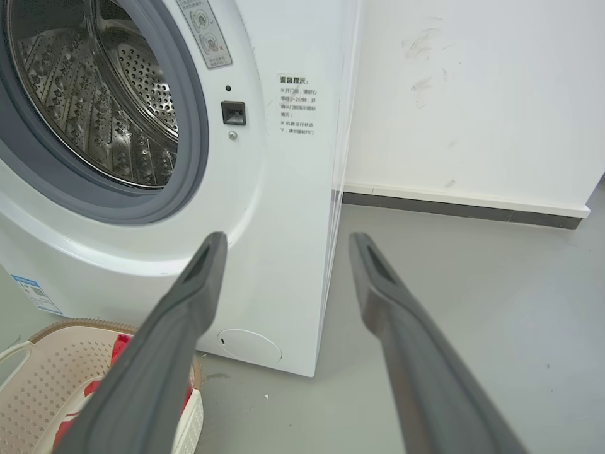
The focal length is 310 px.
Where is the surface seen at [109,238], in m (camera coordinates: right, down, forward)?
(-0.293, 0.017, 0.447)

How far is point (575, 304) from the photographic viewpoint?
732mm

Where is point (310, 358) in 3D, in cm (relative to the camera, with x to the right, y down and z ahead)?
(1.2, 21.6, 51.2)

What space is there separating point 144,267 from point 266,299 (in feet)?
0.645

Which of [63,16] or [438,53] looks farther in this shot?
[438,53]

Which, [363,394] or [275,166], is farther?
[363,394]

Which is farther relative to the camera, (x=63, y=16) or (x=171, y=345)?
(x=63, y=16)

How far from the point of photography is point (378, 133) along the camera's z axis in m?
0.868

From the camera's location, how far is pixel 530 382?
0.588 meters

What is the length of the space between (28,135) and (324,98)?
451mm

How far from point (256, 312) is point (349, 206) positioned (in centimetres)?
64.1

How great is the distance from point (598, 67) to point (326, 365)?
863 mm

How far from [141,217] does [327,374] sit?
43.2cm

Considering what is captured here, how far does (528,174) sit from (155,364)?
103.1 centimetres

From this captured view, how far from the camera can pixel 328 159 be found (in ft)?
0.925

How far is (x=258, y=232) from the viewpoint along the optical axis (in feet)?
1.161

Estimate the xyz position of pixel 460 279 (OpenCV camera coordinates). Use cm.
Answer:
(39.0, 12.8, 78.6)

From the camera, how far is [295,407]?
537 mm

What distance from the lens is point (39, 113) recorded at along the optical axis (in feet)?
1.435

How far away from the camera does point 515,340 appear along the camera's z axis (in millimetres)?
656

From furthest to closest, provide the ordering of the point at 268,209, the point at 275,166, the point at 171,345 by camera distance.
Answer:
the point at 268,209 → the point at 275,166 → the point at 171,345

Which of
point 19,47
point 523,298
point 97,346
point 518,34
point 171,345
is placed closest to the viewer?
point 171,345

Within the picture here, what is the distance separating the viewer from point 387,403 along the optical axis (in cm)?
53.4
